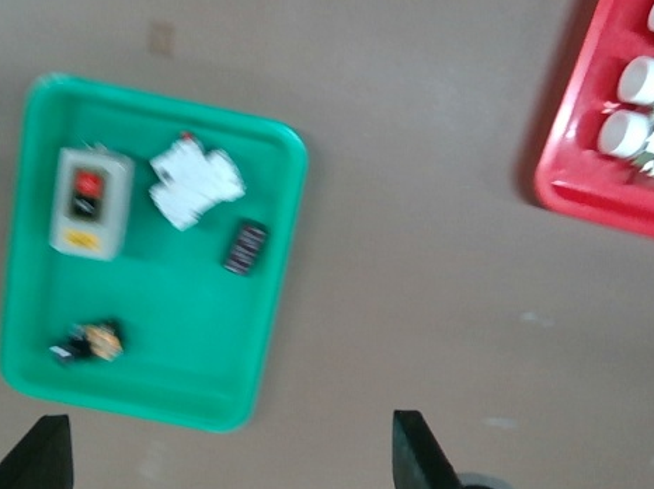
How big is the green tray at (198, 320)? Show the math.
Real size ≈ 26.5 cm
Opposite edges: (11, 228), (281, 282)
Apparent size = √((281 - 11)² + (282 - 228)²) = 275 px
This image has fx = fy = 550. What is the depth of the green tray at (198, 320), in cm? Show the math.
Distance = focal length × real size / apparent size = 550 × 26.5 / 275 = 53.0 cm
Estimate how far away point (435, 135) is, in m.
0.53
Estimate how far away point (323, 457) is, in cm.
61.3
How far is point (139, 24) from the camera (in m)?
0.50
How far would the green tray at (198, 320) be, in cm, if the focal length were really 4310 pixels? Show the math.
Distance = focal length × real size / apparent size = 4310 × 26.5 / 275 = 415.3 cm
